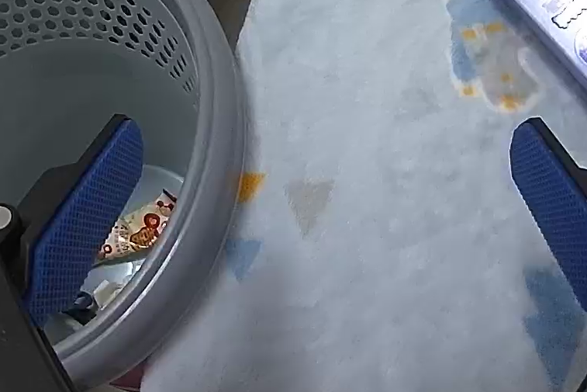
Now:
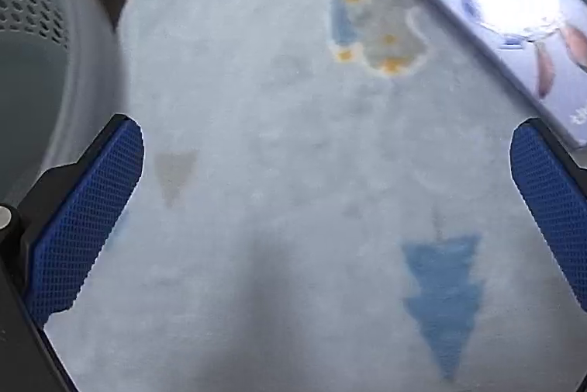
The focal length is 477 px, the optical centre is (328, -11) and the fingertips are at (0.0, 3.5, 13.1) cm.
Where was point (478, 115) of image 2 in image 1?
[583, 151]
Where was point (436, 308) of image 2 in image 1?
[549, 327]
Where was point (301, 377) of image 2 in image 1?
out of view
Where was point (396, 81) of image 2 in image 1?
[514, 117]
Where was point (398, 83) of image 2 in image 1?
[515, 119]
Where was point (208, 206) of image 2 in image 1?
[345, 233]
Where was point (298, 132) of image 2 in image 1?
[430, 163]
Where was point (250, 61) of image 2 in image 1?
[379, 92]
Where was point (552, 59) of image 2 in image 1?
out of view
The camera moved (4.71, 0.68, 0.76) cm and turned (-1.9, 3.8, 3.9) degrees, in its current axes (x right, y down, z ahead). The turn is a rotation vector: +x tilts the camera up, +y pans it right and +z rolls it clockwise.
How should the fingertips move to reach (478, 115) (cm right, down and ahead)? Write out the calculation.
Same point in image 1: (583, 151)
Lens distortion: too large to triangulate
Depth by eye ≈ 19.6 cm
Right of the camera ≈ 6.6 cm
Down from the camera ≈ 5.5 cm
From the fingertips = (right, down, depth) − fingertips = (6.6, 5.5, 19.6) − (0.0, 3.5, 13.1) = (6.6, 2.0, 6.5) cm
If I closed now, would that point be between the fingertips? no
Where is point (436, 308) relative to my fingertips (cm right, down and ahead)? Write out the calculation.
Same point in image 1: (549, 327)
Lens distortion: too large to triangulate
Depth by eye ≈ 13.9 cm
Right of the camera ≈ 3.9 cm
Down from the camera ≈ 11.4 cm
From the fingertips = (right, down, depth) − fingertips = (3.9, 11.4, 13.9) − (0.0, 3.5, 13.1) = (3.9, 7.9, 0.8) cm
If I closed now, would that point be between the fingertips? no
